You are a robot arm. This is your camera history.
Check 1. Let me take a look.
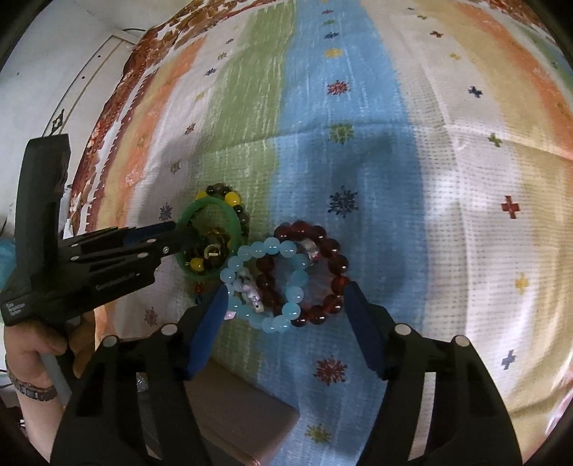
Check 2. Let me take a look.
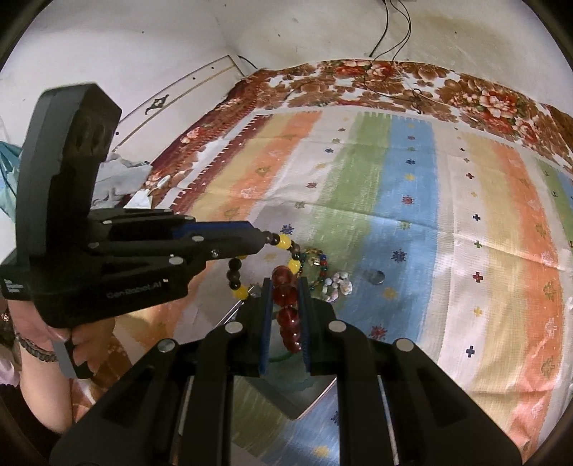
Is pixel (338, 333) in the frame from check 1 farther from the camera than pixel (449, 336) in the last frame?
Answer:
no
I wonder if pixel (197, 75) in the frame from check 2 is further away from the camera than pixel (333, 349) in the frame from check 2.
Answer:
yes
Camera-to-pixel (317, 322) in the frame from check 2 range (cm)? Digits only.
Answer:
8.4
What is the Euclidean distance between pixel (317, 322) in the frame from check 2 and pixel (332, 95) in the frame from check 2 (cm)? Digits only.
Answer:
83.7
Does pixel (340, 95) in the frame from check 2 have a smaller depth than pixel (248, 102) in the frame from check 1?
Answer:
no
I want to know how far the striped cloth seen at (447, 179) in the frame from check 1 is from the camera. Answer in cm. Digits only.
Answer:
12.2
